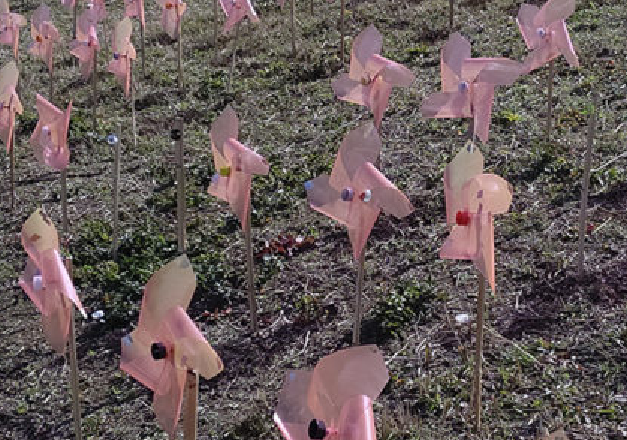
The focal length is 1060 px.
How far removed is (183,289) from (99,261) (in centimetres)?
314

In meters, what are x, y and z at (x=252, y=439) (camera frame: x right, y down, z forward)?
(-0.23, 0.86, 4.21)

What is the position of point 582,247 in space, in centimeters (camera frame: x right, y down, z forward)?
(128, 13, 495)

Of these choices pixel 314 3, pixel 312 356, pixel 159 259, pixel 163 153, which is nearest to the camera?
pixel 312 356

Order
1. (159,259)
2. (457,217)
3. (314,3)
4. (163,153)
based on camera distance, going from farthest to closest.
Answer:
1. (314,3)
2. (163,153)
3. (159,259)
4. (457,217)

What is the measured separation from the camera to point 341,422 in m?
2.55

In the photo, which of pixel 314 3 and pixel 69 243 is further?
pixel 314 3

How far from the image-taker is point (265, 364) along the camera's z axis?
4.78m

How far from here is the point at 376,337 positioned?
4.81 m

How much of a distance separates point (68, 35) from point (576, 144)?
7.17m

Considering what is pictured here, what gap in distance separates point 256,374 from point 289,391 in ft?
6.94

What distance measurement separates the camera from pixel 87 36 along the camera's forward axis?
759 cm

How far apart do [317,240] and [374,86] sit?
0.94 metres

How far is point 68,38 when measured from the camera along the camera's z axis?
472 inches

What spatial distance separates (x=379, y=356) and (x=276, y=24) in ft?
27.9

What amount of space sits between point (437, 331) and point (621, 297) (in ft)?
2.82

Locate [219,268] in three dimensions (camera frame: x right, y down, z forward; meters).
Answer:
(-0.48, 0.25, 5.63)

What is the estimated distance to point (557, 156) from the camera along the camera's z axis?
6261 mm

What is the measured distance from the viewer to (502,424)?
401 cm

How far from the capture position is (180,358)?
3.08m

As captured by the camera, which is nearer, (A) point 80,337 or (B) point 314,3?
(A) point 80,337

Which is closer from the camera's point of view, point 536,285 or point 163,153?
point 536,285

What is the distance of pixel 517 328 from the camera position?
15.2 ft
